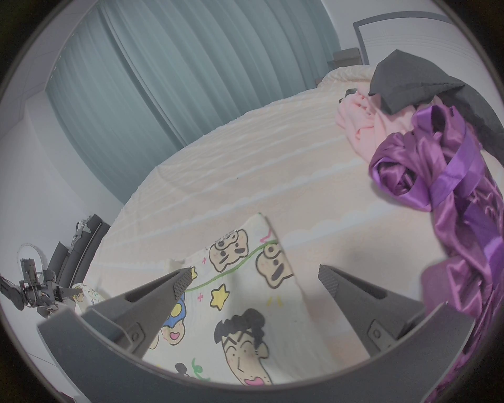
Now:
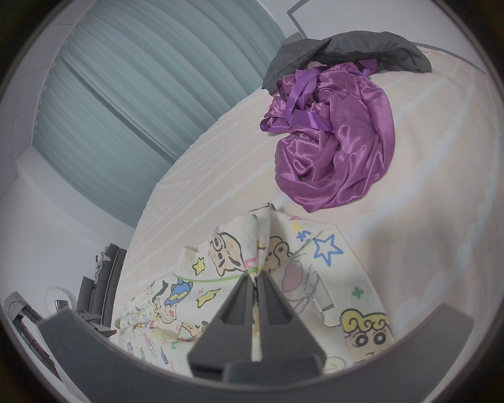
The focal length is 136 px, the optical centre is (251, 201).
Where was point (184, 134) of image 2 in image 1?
[200, 118]
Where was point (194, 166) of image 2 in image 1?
[200, 173]
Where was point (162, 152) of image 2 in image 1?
[170, 132]
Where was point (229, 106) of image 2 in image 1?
[259, 102]
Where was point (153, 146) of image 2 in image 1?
[163, 123]
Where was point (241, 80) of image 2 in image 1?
[282, 78]
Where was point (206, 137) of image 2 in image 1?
[225, 131]
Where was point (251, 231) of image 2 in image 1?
moved
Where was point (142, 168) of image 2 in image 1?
[144, 143]
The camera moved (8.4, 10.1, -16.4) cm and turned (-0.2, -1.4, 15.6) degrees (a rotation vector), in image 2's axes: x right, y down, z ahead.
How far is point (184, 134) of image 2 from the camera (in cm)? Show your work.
Same point in image 1: (200, 118)
Lens distortion: too large to triangulate
Depth: about 122.0 cm
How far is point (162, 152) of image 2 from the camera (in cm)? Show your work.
Same point in image 1: (170, 132)
Lens distortion: too large to triangulate
Depth: about 127.5 cm
